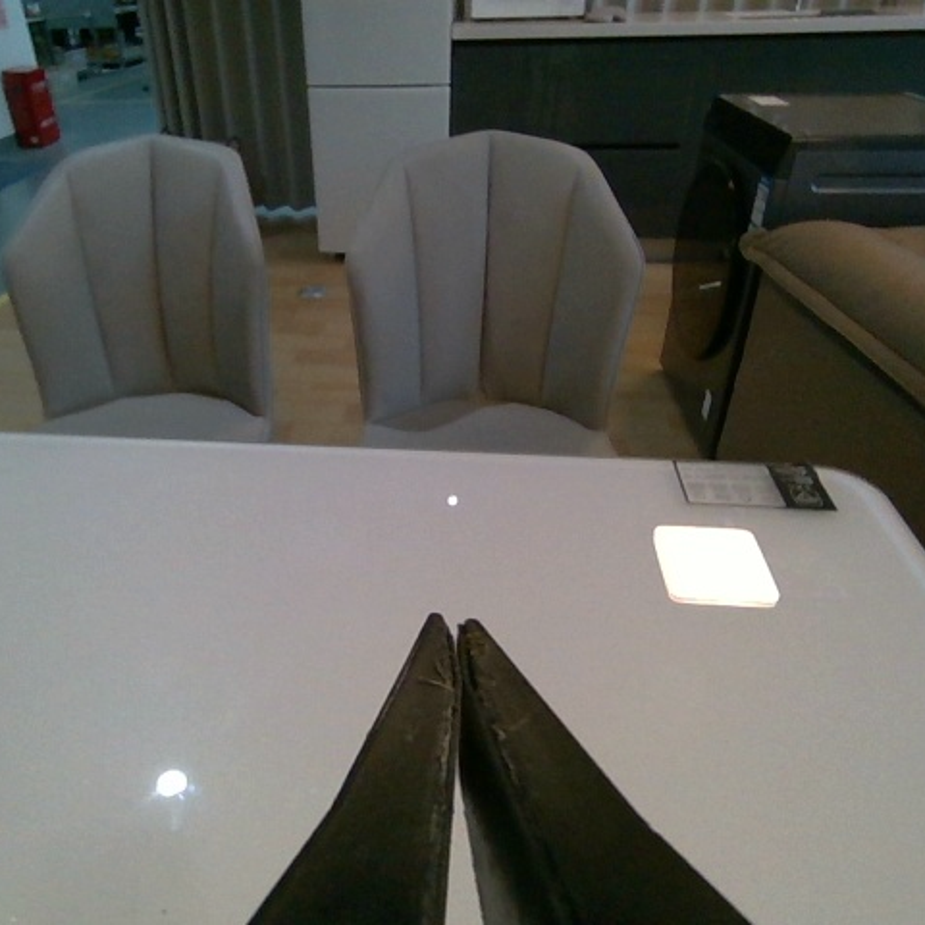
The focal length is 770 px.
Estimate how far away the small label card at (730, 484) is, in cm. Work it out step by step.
Physical span ≈ 13.7 cm
Endpoints: (680, 484), (821, 486)
Apparent span = √((821 − 680)² + (486 − 484)²) = 141 px
Distance = focal length × physical span / apparent span = 770 × 13.7 / 141 = 74.8 cm
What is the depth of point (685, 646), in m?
0.572
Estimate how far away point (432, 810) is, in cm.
6.7
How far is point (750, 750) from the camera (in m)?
0.496
